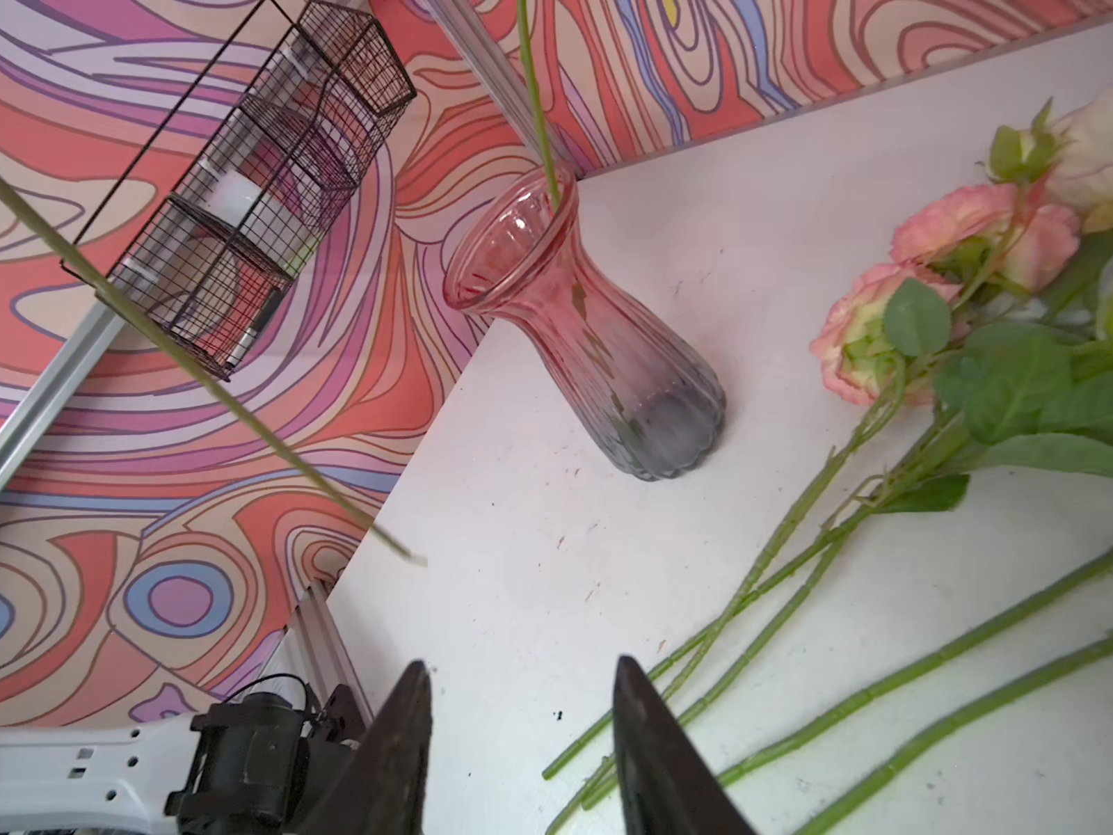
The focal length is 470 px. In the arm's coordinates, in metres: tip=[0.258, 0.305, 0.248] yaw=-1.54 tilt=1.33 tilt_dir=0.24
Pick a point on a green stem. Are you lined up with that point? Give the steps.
Green stem: pixel (875, 781)
Going straight down, the gripper lands at: (824, 810)
Offset right in the image ≈ 0.026 m
Offset up in the image ≈ 0.008 m
Image right, in the arm's axes = (cos(yaw), sin(yaw)) = (cos(-1.54), sin(-1.54)) = (0.031, -1.000)
Image up, in the arm's axes = (-sin(yaw), cos(yaw)) = (1.000, 0.031)
Move = offset right × image right + offset up × image up = 0.026 × (0.031, -1.000) + 0.008 × (1.000, 0.031) = (0.009, -0.026) m
Target = tip + move = (0.258, 0.305) + (0.009, -0.026) = (0.267, 0.279) m
Distance to move = √(0.009² + (-0.026)²) = 0.028 m
Lined up (within 0.02 m)? 0.028 ≥ 0.02, so no
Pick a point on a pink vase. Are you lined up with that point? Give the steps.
Pink vase: pixel (643, 392)
Going straight down, the gripper lands at: (824, 810)
Offset right in the image ≈ 0.002 m
Offset up in the image ≈ 0.196 m
Image right, in the arm's axes = (cos(yaw), sin(yaw)) = (cos(-1.54), sin(-1.54)) = (0.031, -1.000)
Image up, in the arm's axes = (-sin(yaw), cos(yaw)) = (1.000, 0.031)
Move = offset right × image right + offset up × image up = 0.002 × (0.031, -1.000) + 0.196 × (1.000, 0.031) = (0.196, 0.004) m
Target = tip + move = (0.258, 0.305) + (0.196, 0.004) = (0.454, 0.309) m
Distance to move = √(0.196² + 0.004²) = 0.196 m
Lined up (within 0.02 m)? 0.196 ≥ 0.02, so no
